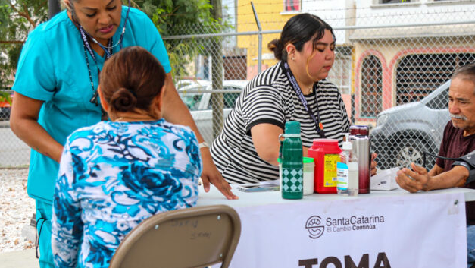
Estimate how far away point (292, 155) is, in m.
2.73
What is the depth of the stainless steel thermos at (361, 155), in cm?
288.9
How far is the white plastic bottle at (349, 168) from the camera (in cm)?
282.4
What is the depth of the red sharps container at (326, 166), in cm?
285.7
